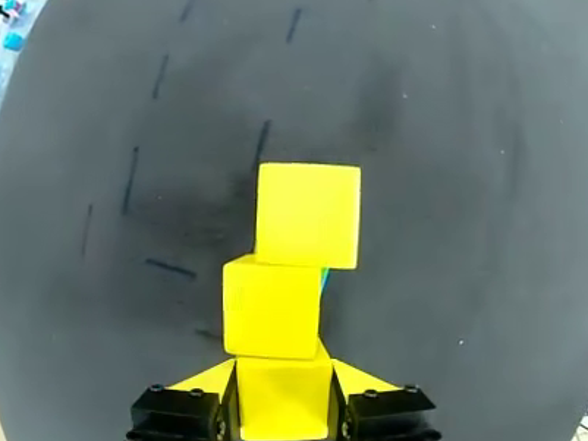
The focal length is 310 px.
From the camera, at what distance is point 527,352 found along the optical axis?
6.53 inches

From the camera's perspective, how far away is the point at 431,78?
6.83 inches

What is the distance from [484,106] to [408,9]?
0.088m

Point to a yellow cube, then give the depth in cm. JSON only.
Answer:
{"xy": [283, 402], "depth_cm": 8.8}

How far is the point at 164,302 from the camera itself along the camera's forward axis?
18.4 centimetres

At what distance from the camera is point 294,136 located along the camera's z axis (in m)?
0.179

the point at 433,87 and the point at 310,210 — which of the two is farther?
the point at 433,87

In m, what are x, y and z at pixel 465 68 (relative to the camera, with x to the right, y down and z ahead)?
(0.119, -0.108, 0.172)

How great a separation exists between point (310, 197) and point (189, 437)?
0.241ft

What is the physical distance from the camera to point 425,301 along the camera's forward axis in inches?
6.80

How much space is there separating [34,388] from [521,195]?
0.461 meters

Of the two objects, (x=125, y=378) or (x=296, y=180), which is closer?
(x=296, y=180)

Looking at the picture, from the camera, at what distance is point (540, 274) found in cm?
16.6

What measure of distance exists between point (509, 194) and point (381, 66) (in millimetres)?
117

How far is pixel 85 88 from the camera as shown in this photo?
0.626ft

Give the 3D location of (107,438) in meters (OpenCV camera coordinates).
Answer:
(-0.169, 0.195, 0.189)

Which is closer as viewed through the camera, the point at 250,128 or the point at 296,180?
the point at 296,180

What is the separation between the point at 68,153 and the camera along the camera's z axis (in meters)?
0.191
